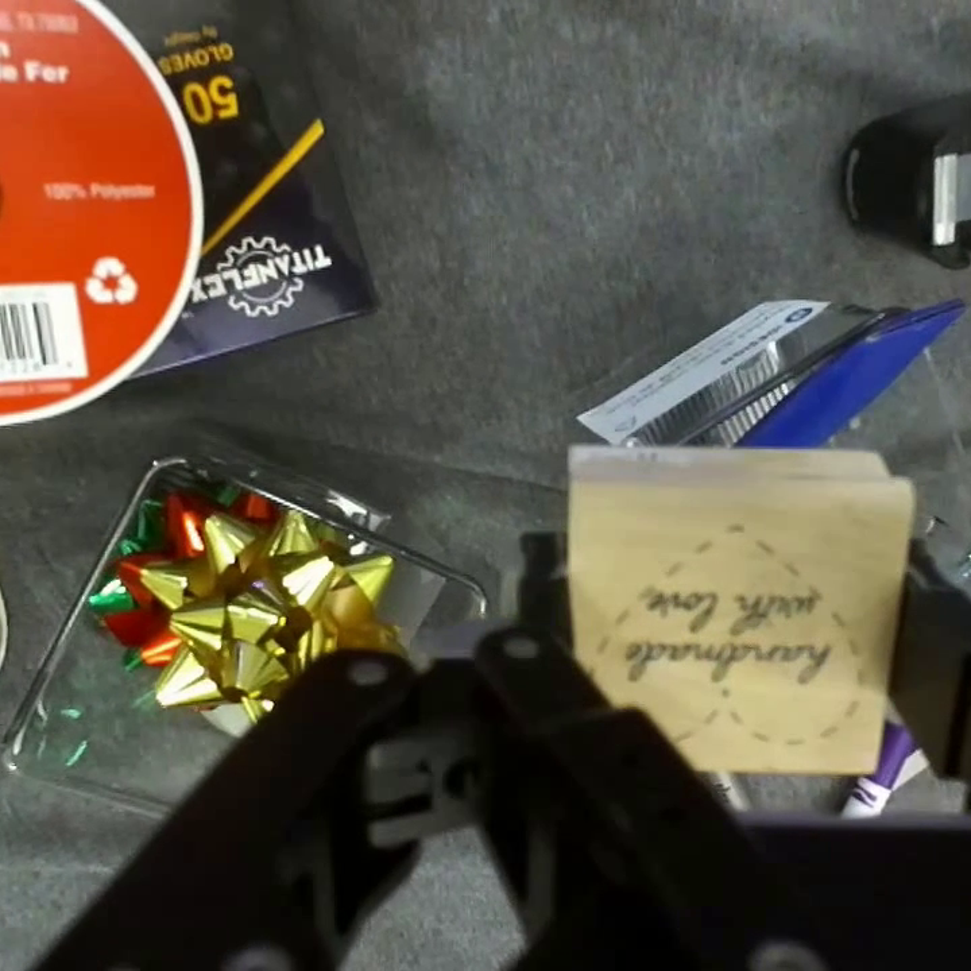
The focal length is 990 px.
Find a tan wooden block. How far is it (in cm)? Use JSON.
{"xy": [741, 540], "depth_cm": 15.9}
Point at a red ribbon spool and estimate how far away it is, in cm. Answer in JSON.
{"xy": [50, 256], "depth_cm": 21.4}
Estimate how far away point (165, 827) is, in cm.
9.1
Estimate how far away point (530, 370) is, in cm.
35.2
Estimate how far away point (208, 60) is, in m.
0.24
